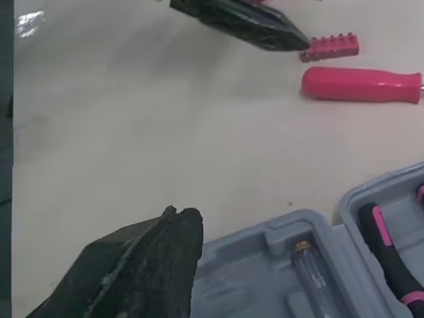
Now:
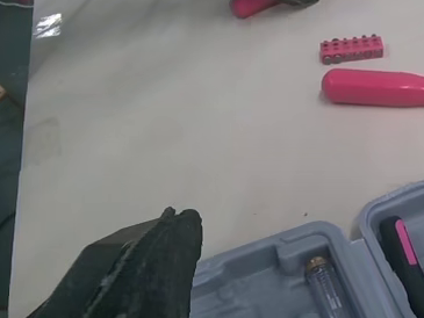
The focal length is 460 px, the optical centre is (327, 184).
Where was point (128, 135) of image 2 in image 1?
[117, 131]
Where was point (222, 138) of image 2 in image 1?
[208, 133]
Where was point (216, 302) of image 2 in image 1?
[210, 284]
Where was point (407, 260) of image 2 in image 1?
[383, 242]
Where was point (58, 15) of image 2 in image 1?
[39, 13]
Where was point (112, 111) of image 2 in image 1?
[100, 109]
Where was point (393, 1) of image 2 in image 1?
[367, 0]
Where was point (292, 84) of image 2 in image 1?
[273, 81]
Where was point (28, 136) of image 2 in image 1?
[18, 134]
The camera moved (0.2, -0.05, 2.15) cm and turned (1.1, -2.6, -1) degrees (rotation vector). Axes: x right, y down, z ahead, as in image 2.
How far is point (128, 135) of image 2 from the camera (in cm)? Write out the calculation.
In image 1: (117, 131)
Lens distortion: small
Corrected for the turn = (117, 131) rotated by (-1.1, 2.6, 1) degrees = (143, 137)
Shift in x = 143 - 128 = 15 px
Pixels from centre = 143 - 327 = -184 px
Depth = (focal length * move right - pixels from centre * move ahead) / shift = (460 * 0.2 - (-184) * 2.15) / 15 = (92 - (-395.6)) / 15 = 487.6 / 15 = 32.5 cm
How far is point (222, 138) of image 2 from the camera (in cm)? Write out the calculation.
In image 1: (208, 133)
Lens distortion: small
Corrected for the turn = (208, 133) rotated by (-1.1, 2.6, 1) degrees = (231, 141)
Shift in x = 231 - 222 = 9 px, too small to triangulate
Estimated depth ≈ 30.7 cm
